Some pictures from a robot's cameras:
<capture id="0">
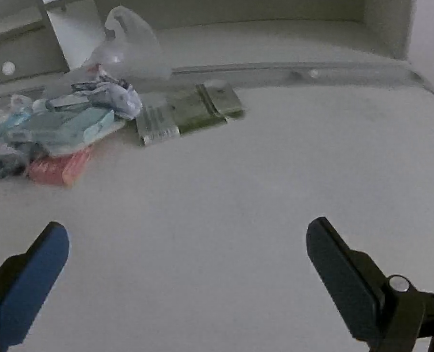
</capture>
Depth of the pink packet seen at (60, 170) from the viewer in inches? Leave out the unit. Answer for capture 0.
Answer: 8.8
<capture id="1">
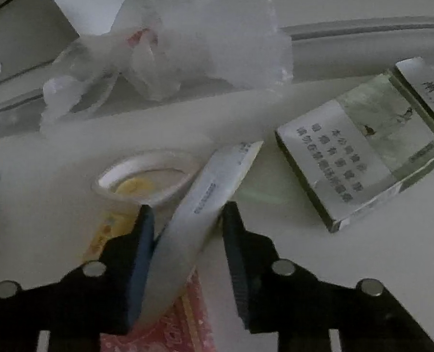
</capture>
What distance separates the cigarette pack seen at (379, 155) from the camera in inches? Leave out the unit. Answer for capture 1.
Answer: 4.5
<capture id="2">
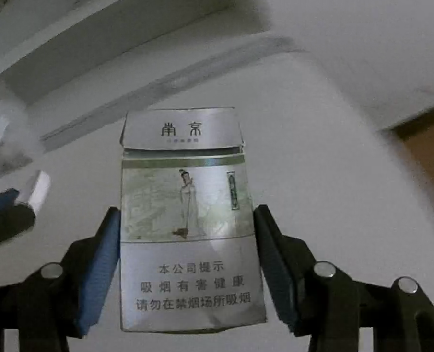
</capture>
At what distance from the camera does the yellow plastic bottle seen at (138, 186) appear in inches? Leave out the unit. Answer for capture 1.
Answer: 5.6
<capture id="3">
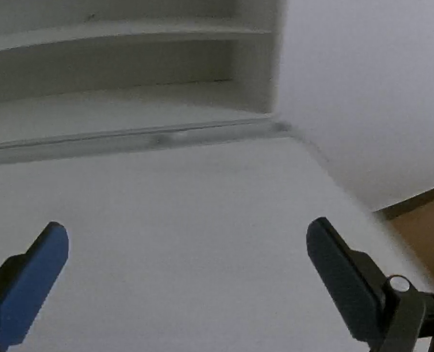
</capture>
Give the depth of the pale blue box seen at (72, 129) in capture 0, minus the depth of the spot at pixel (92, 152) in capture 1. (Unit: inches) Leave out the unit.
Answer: 2.4
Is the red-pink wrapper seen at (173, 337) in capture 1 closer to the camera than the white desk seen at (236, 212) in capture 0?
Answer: yep
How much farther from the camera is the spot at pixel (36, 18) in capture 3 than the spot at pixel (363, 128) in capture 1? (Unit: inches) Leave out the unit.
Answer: 10.1
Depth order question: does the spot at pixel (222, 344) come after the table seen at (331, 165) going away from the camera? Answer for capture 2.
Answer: nope
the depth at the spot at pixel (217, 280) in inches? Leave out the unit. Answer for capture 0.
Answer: 6.7
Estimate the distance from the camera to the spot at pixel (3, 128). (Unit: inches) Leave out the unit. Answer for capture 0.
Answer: 9.7
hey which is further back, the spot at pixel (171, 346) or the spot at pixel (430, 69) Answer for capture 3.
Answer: spot at pixel (430, 69)
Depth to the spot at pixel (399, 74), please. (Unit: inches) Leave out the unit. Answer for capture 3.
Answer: 27.2
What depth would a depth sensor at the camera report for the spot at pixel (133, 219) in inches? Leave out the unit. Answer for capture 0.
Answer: 8.1
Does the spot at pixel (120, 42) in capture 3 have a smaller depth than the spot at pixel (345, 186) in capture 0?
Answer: nope
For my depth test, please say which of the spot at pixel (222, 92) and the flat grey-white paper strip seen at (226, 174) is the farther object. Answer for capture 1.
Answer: spot at pixel (222, 92)
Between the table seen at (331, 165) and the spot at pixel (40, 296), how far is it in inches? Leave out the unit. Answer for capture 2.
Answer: 8.3
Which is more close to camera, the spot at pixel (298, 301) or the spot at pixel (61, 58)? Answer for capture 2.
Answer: spot at pixel (298, 301)
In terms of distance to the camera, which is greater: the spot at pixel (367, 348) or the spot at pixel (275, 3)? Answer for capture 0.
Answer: spot at pixel (275, 3)
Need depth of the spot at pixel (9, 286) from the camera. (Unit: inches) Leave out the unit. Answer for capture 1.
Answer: 2.5
